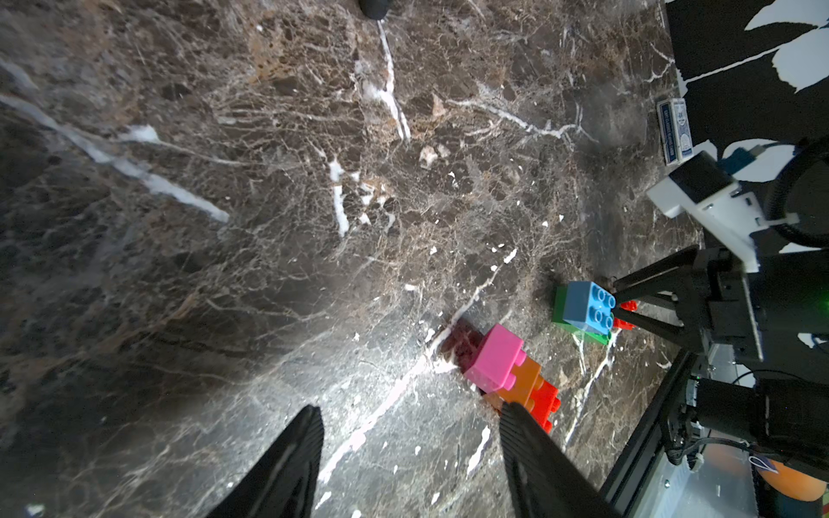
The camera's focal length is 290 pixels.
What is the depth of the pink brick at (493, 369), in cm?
17.2
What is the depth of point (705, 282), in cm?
23.0
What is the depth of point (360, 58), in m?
0.17
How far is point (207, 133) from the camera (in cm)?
12.8
